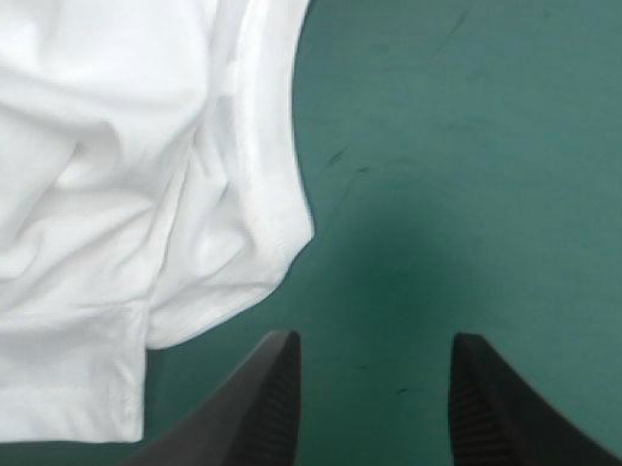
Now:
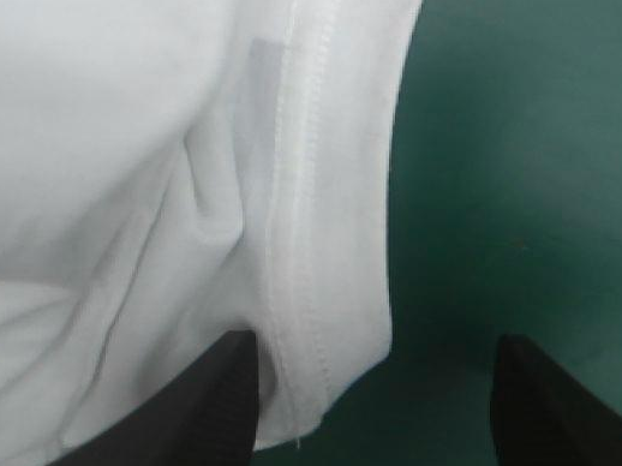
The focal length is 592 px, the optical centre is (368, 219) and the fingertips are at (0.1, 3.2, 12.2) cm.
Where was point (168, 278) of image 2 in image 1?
[194, 202]
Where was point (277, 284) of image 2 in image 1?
[248, 202]
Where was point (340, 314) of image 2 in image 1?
[280, 213]
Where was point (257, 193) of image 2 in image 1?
[232, 167]
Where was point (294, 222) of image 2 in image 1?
[252, 174]
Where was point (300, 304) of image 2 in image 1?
[262, 208]
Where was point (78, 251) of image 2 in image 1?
[150, 186]
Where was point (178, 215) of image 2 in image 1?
[195, 175]
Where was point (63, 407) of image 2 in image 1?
[149, 277]
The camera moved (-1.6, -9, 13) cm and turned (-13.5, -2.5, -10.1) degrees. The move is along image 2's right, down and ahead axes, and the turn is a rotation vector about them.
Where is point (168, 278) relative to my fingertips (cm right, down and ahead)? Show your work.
Match in image 1: (194, 202)
Lens distortion: small
Without the rotation = (194, 202) rotated by (13.5, 2.5, 10.1) degrees = (234, 31)
Shift in y = 31 - 278 = -247 px
Pixels from centre = 31 - 219 = -188 px
Depth = (focal length · move down - pixels from centre · move ahead) / shift = (592 · (-9) - (-188) · 13) / (-247) = (-5328 - (-2444)) / (-247) = -2884 / (-247) = 11.7 cm
Right of the camera = (x - centre x) · depth / focal length = (168 - 368) · 11.7 / 592 = -4.0 cm
Down from the camera = (y - centre y) · depth / focal length = (278 - 219) · 11.7 / 592 = 1.2 cm
From the fingertips = (right, down, depth) - fingertips = (-4.0, 1.2, 11.7) - (0.1, 3.2, 12.2) = (-4.1, -2.0, -0.5) cm
Would the fingertips close on that exact spot? no
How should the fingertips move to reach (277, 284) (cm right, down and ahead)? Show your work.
Match in image 1: (248, 202)
Lens distortion: small
Without the rotation = (248, 202) rotated by (13.5, 2.5, 10.1) degrees = (288, 41)
Shift in y = 41 - 284 = -243 px
Pixels from centre = 41 - 219 = -178 px
Depth = (focal length · move down - pixels from centre · move ahead) / shift = (592 · (-9) - (-178) · 13) / (-243) = (-5328 - (-2314)) / (-243) = -3014 / (-243) = 12.4 cm
Right of the camera = (x - centre x) · depth / focal length = (277 - 368) · 12.4 / 592 = -1.9 cm
Down from the camera = (y - centre y) · depth / focal length = (284 - 219) · 12.4 / 592 = 1.4 cm
From the fingertips = (right, down, depth) - fingertips = (-1.9, 1.4, 12.4) - (0.1, 3.2, 12.2) = (-2.0, -1.8, 0.2) cm
Would the fingertips close on that exact spot? maybe
